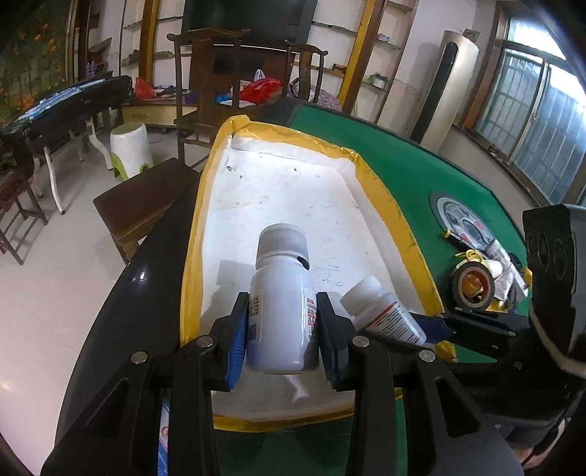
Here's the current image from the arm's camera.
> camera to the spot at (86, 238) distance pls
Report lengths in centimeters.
around 86.5 cm
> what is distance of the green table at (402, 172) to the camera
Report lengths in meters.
around 0.371 m
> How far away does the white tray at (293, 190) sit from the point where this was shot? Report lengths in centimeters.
around 22.3 cm
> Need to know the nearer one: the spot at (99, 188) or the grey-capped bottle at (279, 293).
the grey-capped bottle at (279, 293)
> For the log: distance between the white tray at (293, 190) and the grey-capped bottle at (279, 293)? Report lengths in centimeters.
around 14.3 cm
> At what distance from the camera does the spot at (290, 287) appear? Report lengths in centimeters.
around 10.4 cm
